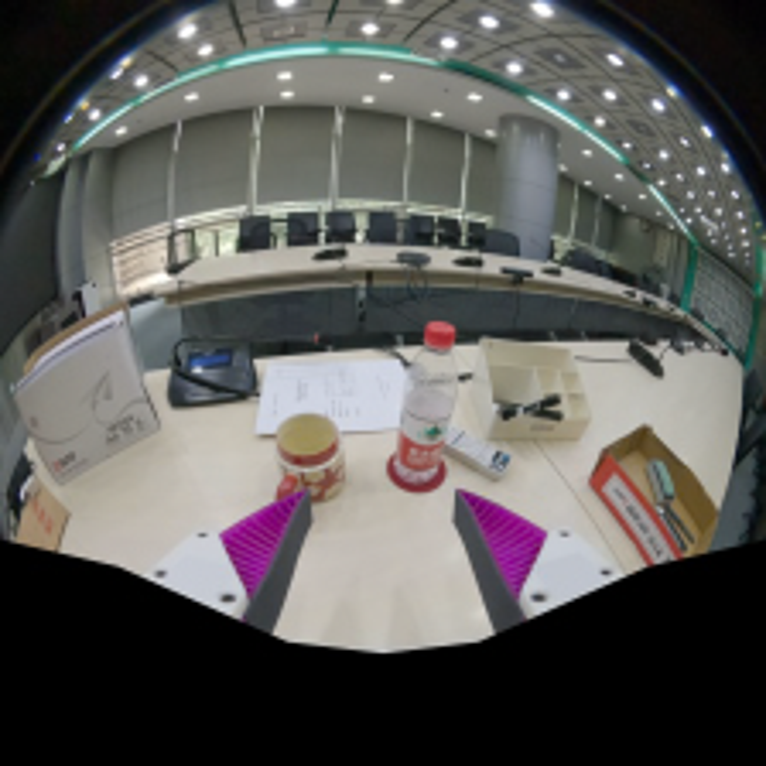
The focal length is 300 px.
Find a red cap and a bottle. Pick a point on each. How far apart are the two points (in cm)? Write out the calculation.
Red cap: pixel (436, 333), depth ~ 29.9 cm
Bottle: pixel (432, 377), depth ~ 31.6 cm
Offset in the image plane ~ 4.5 cm
Depth offset = 31.6 - 29.9 = 1.7 cm
Distance = sqrt(offset in the image plane**2 + depth offset**2) = sqrt(4.5**2 + 1.7**2) = 4.8 cm
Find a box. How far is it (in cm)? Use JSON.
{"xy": [507, 371], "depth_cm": 52.5}
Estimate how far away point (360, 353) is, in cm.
69.5
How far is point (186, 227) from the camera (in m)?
3.338
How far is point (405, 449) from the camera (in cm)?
37.7
